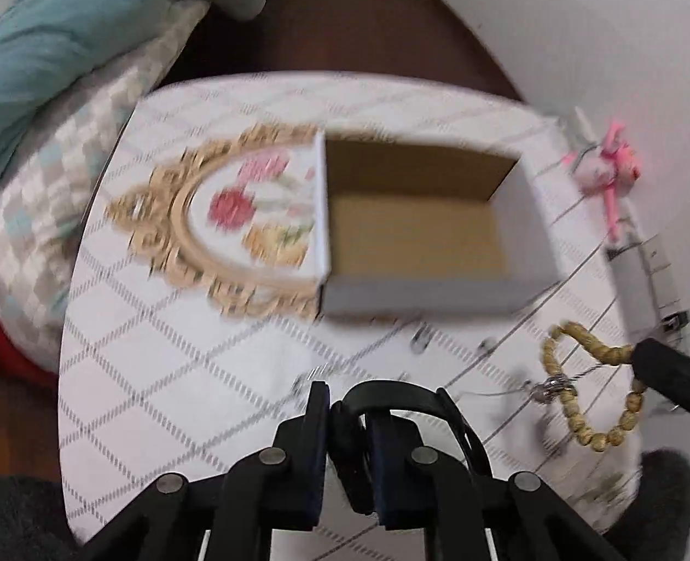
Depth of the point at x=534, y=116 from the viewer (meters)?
0.422 meters from the camera.
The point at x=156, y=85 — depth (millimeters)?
Close to 411 millimeters.
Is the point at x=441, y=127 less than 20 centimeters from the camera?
no
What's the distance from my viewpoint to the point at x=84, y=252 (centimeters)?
Estimated at 25.9 centimeters.
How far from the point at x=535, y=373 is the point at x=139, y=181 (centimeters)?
That's roughly 43.6 centimeters.
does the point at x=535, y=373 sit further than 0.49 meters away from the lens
no
